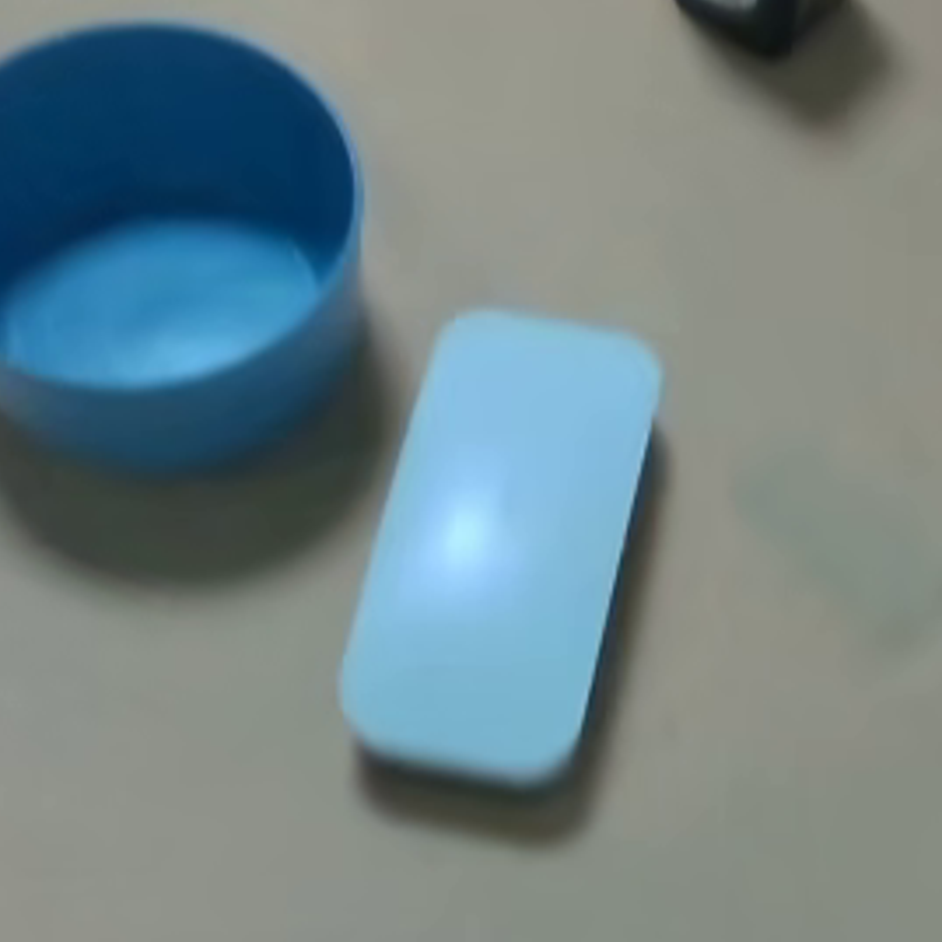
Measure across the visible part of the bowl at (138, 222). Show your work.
Physical size ≈ 11.1 cm
Opposite edges: (133, 26), (133, 463)
Size in pixels = 463 - 26 = 437 px
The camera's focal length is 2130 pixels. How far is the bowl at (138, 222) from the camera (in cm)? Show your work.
Distance = focal length · physical size / size in pixels = 2130 · 11.1 / 437 = 54.1 cm
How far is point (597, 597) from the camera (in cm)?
52.8
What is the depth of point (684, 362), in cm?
58.3
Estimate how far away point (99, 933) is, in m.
0.509
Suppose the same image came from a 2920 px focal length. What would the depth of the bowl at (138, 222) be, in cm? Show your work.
Distance = focal length · physical size / size in pixels = 2920 · 11.1 / 437 = 74.2 cm
